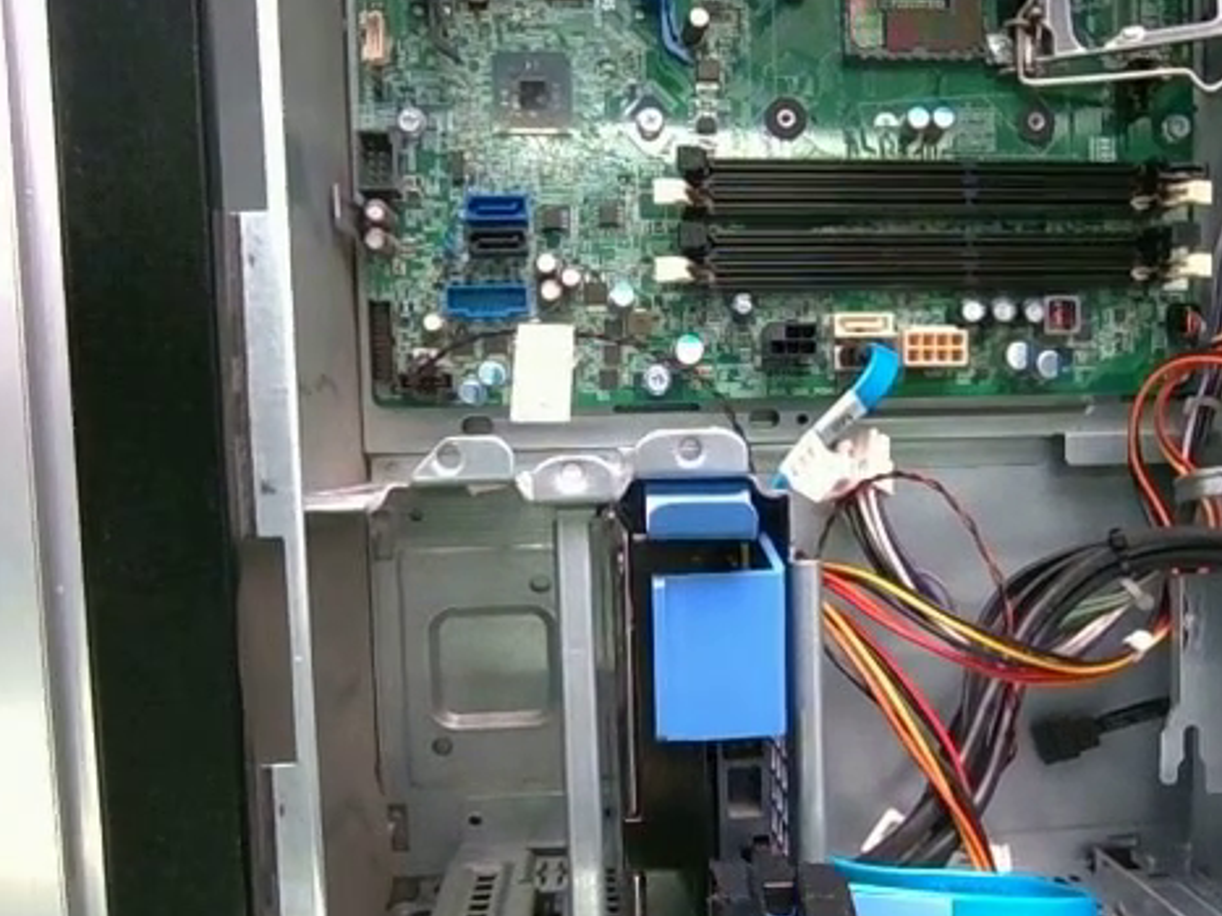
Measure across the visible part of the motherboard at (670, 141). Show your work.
Actual span ≈ 24.1 cm
Opposite edges: (357, 141), (1191, 141)
Span in pixels = 1191 - 357 = 834 px
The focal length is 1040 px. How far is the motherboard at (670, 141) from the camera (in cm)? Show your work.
Distance from the camera = focal length · actual span / span in pixels = 1040 · 24.1 / 834 = 30.1 cm
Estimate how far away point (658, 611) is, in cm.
15.8
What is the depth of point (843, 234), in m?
0.293
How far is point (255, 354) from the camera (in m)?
0.141
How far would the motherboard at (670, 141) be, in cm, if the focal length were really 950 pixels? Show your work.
Distance from the camera = focal length · actual span / span in pixels = 950 · 24.1 / 834 = 27.5 cm
